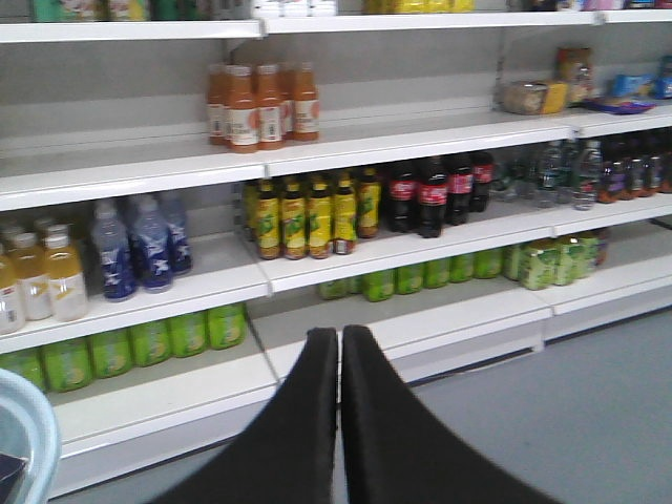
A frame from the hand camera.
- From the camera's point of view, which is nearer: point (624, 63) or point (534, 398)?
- That's point (534, 398).
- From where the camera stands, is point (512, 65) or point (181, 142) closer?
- Should be point (181, 142).
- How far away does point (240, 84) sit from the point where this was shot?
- I'd estimate 1.22 m.
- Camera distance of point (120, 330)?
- It's 1.32 m away.
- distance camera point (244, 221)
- 1.52 m.
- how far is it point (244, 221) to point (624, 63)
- My estimate is 1.50 m.
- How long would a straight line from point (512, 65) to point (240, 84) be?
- I'd say 0.98 m.
